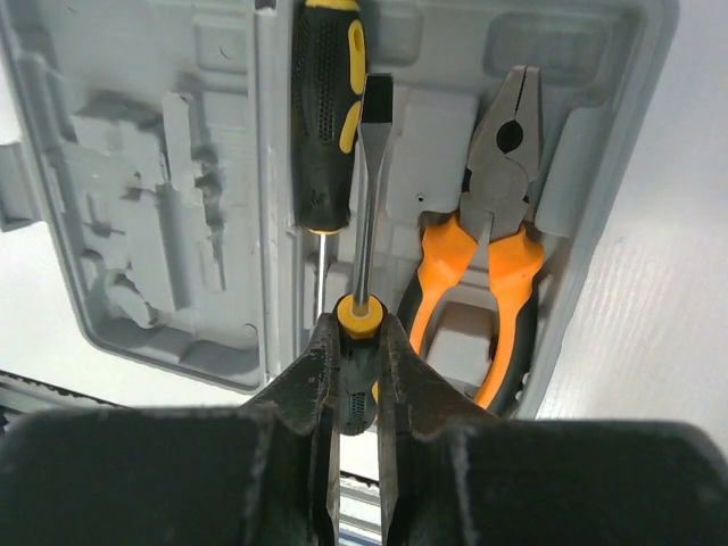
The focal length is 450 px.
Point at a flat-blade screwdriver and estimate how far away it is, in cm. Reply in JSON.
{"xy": [330, 56], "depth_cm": 14.5}
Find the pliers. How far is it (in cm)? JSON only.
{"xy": [504, 154], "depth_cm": 15.0}
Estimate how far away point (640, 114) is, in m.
0.132
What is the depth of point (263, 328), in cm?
21.7
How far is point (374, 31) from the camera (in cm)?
15.4
